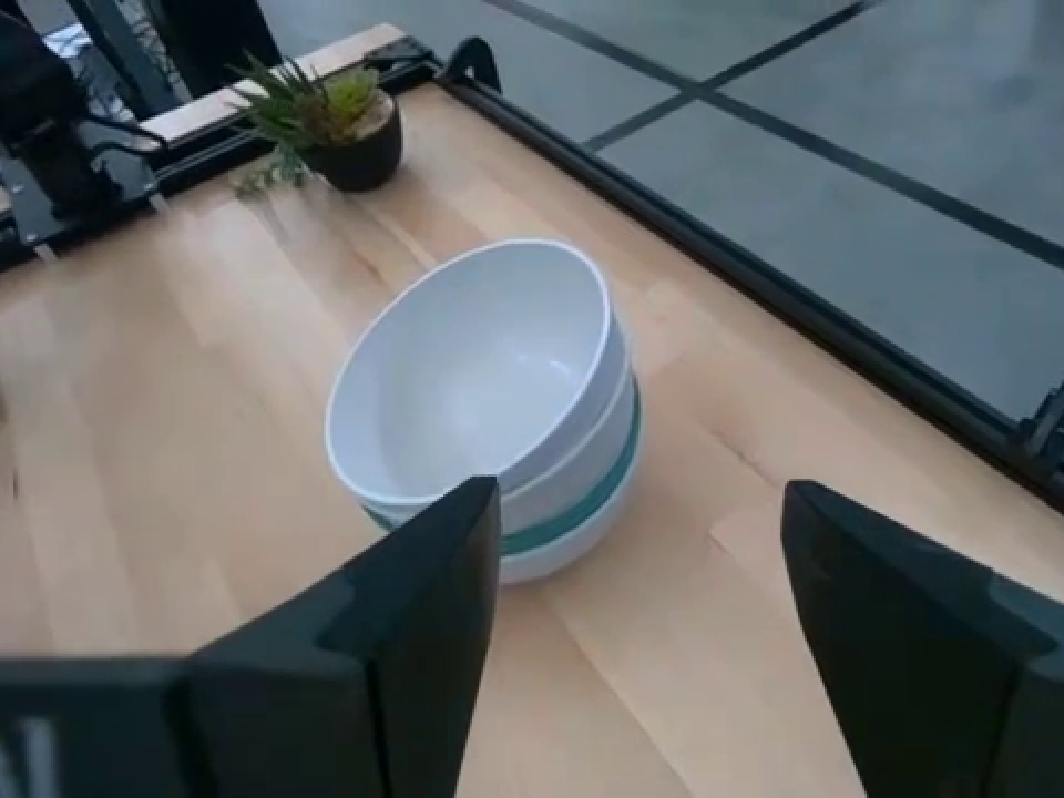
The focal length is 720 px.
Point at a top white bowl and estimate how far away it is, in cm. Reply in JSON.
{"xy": [468, 397], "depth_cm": 38.9}
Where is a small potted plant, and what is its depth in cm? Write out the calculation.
Pixel: (331, 123)
Edge pixels: (254, 126), (400, 123)
Apparent size = sqrt((400 - 254)^2 + (126 - 123)^2) = 146 px
Actual size: about 12.3 cm
Distance from the camera = focal length * actual size / apparent size = 720 * 12.3 / 146 = 60.7 cm
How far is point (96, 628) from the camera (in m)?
0.408
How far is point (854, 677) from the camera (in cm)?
8.7
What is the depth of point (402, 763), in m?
0.063
